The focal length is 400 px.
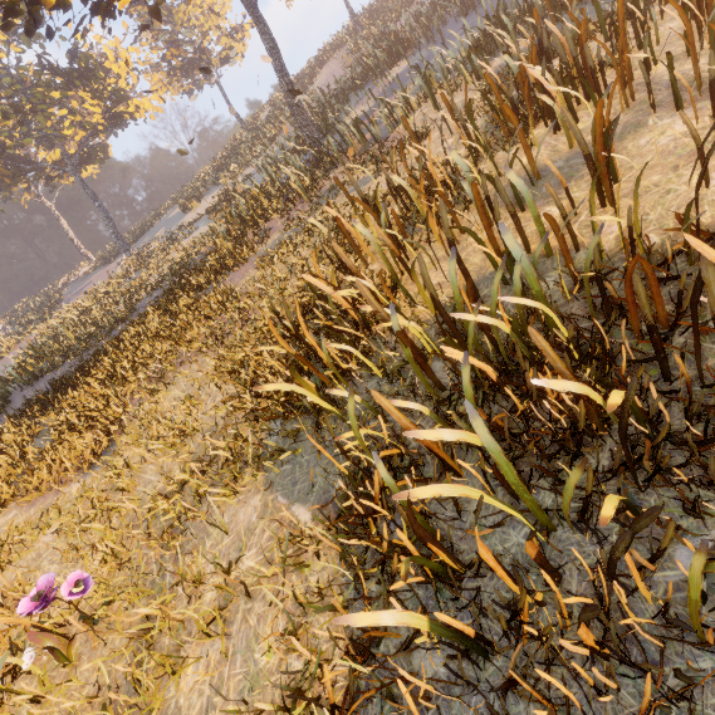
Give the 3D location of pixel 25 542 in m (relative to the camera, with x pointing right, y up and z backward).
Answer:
(-5.04, -2.79, -6.14)

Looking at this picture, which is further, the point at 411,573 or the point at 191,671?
the point at 191,671

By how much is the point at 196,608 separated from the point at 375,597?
2114mm

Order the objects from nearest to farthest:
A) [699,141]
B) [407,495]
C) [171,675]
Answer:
[407,495] < [699,141] < [171,675]

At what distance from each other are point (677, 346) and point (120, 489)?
7038mm

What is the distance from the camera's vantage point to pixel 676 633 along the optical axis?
190 centimetres

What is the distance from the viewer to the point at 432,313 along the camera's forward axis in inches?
180

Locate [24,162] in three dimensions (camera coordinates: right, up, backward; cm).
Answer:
(-2721, 1594, -3177)

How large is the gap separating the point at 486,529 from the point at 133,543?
4.67 m

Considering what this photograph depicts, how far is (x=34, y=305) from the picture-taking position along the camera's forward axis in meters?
41.8

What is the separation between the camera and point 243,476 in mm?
4803

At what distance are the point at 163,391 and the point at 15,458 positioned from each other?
3904mm

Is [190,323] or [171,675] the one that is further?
[190,323]

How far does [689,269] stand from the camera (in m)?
3.07

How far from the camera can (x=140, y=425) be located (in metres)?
7.20

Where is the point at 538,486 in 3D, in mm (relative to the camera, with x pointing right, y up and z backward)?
(1094, -779, -2491)

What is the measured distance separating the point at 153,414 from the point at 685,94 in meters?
9.12

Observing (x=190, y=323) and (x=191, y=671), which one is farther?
(x=190, y=323)

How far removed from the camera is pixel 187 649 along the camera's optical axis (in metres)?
3.59

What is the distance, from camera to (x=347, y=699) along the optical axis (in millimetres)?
2584

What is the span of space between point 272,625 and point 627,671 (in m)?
2.44

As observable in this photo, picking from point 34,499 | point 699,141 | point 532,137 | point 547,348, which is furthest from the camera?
point 34,499

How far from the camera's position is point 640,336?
2857mm
